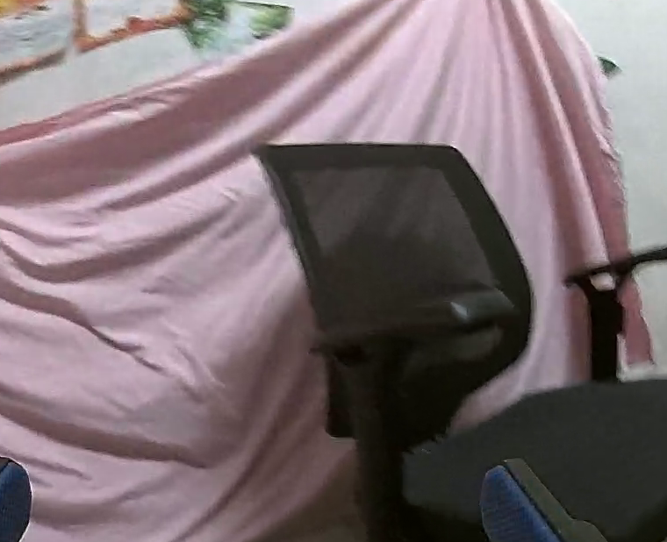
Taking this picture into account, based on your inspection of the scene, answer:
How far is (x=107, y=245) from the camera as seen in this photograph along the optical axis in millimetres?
1023

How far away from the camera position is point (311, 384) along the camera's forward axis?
3.383 ft

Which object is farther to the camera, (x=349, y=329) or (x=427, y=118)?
(x=427, y=118)

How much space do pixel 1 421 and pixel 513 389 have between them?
109.2 cm

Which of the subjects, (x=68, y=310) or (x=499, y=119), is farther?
(x=499, y=119)

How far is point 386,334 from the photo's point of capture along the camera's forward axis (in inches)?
18.32

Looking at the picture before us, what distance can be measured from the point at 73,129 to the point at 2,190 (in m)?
0.21

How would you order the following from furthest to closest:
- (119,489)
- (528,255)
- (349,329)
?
1. (528,255)
2. (119,489)
3. (349,329)

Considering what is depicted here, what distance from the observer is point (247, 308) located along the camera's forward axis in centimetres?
103.5

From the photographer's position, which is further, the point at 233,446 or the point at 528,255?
the point at 528,255

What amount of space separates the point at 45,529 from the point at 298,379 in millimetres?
631

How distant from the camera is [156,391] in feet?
3.25

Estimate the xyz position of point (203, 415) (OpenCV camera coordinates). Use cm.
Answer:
(-25.0, 28.1, 100.0)

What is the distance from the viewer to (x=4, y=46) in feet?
3.58

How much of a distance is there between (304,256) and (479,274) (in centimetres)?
36.4

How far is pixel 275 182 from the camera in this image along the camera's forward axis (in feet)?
2.43

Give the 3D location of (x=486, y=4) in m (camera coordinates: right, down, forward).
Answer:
(0.391, -0.642, 1.163)

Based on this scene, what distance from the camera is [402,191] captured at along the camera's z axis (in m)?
0.89

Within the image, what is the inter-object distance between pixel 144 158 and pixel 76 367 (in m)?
0.45

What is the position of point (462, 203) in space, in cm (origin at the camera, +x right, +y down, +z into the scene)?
(23.7, -12.2, 95.9)

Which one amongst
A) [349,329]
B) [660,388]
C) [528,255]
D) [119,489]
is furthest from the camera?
[528,255]

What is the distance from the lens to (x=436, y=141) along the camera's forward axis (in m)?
1.12

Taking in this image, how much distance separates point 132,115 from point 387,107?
53.5cm
